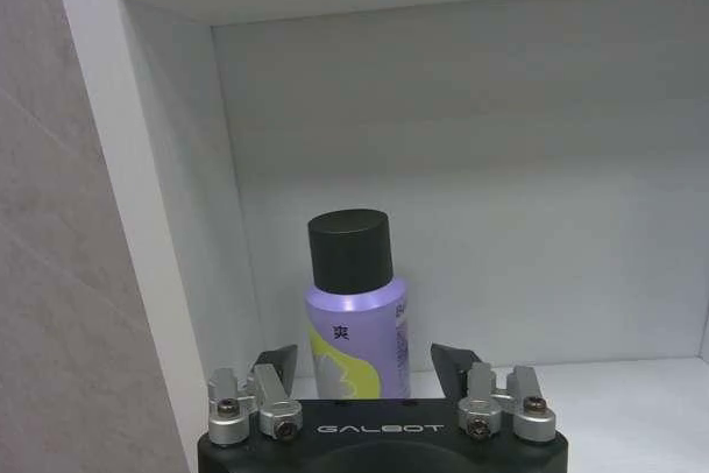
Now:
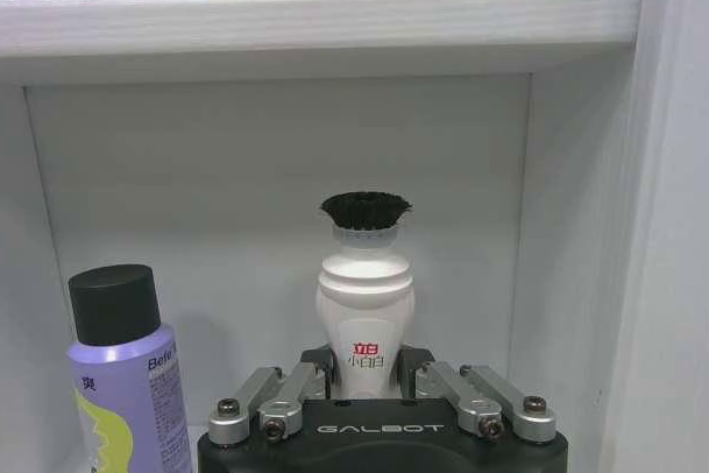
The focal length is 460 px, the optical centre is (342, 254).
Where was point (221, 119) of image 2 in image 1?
[421, 44]
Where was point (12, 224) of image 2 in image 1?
[216, 171]
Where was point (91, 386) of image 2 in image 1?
[343, 335]
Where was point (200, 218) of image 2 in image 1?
[391, 157]
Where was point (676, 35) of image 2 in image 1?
out of view
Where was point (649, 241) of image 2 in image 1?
out of view
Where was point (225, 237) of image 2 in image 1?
[416, 176]
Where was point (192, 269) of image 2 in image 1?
hidden
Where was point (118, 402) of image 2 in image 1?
[368, 351]
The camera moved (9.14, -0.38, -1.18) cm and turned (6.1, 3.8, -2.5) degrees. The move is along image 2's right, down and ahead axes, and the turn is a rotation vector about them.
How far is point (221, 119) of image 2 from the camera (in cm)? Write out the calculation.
Same point in image 1: (421, 44)
Lens distortion: small
With the camera's turn undone = (421, 44) rotated by (-6.1, -3.8, 2.5) degrees = (395, 105)
Shift in x = 395 - 221 = 174 px
Pixels from centre = 395 - 342 = 53 px
Depth = (focal length * move right - pixels from centre * move ahead) / shift = (460 * 9.14 - 53 * (-1.18)) / 174 = (4204.4 - (-62.54)) / 174 = 4266.94 / 174 = 24.5 cm
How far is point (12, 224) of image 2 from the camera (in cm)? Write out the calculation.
Same point in image 1: (216, 171)
Lens distortion: small
With the camera's turn undone = (216, 171) rotated by (-6.1, -3.8, 2.5) degrees = (187, 214)
Shift in x = 187 - 12 = 175 px
Pixels from centre = 187 - 342 = -155 px
Depth = (focal length * move right - pixels from centre * move ahead) / shift = (460 * 9.14 - (-155) * (-1.18)) / 175 = (4204.4 - 182.9) / 175 = 4021.5 / 175 = 23.0 cm
